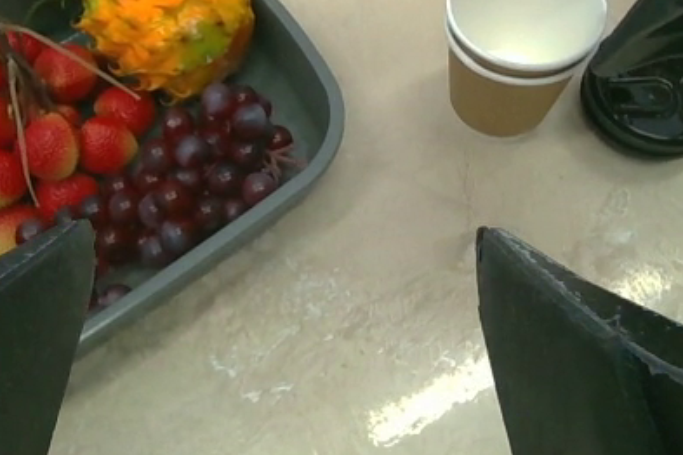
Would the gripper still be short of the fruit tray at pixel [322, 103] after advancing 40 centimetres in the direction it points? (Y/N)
N
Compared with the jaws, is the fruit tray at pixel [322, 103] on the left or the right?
right
